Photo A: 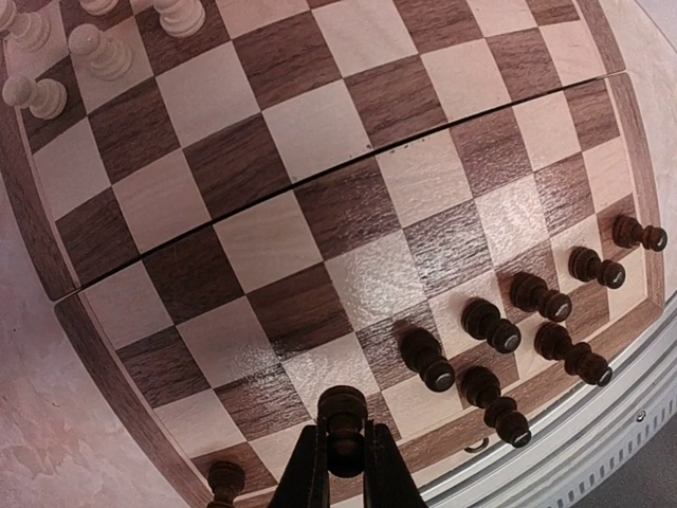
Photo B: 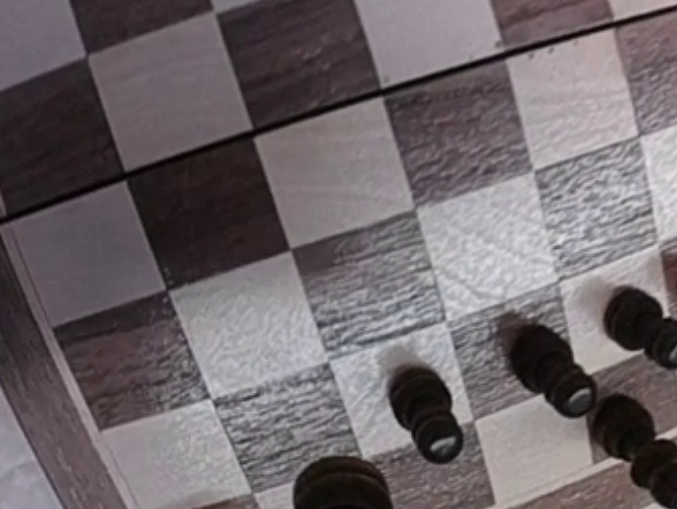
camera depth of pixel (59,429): 17 centimetres
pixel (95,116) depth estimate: 15 centimetres
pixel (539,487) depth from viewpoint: 19 centimetres
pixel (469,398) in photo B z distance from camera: 18 centimetres
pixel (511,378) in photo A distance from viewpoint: 15 centimetres
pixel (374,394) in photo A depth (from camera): 15 centimetres
